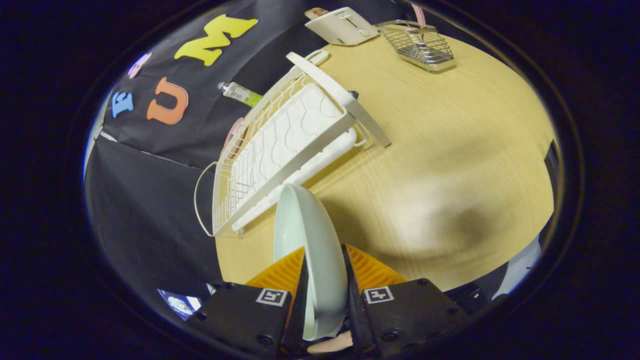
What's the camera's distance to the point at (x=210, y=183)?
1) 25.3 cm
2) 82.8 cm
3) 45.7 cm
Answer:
2
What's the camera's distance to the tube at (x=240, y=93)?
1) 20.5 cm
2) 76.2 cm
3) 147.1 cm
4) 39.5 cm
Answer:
4
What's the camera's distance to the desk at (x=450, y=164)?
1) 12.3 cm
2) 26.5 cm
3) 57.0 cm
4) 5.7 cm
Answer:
1
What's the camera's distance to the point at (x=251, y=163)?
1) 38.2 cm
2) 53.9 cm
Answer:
1
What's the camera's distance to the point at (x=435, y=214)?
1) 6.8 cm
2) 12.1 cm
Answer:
2
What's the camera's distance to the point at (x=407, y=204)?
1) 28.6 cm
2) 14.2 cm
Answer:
2
